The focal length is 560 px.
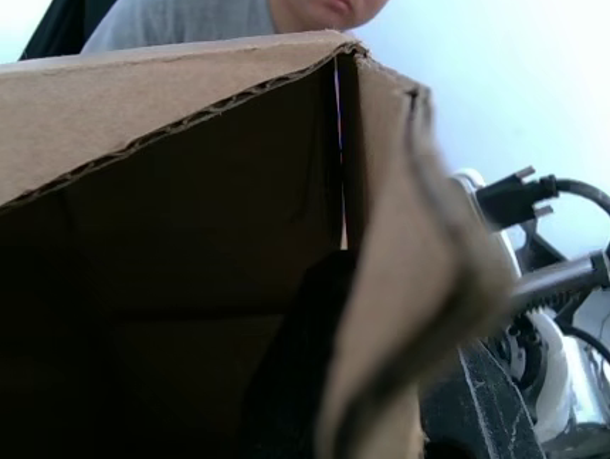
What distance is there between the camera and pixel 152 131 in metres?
0.06

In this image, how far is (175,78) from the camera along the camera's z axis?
2.39 inches

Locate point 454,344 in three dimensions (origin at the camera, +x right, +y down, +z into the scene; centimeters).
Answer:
(1.3, 1.0, 5.0)

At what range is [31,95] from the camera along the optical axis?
0.06 meters

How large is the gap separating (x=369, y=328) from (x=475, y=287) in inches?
0.74

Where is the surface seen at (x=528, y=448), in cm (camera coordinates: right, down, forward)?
(2.5, 2.4, 6.2)

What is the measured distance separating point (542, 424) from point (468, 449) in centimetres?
23.7

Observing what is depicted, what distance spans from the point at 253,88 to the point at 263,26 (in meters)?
0.84

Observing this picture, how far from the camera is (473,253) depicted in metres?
0.04

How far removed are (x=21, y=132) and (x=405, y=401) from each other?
0.157 feet

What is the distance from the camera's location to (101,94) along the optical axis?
60mm

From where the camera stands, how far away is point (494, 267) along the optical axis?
4.7cm

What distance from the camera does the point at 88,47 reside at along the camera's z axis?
90.3 centimetres

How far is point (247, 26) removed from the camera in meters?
0.84

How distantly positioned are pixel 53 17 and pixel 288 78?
4.339 feet

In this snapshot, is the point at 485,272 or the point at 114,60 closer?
the point at 485,272

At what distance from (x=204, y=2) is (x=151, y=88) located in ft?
2.78

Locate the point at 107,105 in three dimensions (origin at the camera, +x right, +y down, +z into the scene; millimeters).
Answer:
(-21, -13, 58)

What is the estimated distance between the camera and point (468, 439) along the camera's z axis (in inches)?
2.46
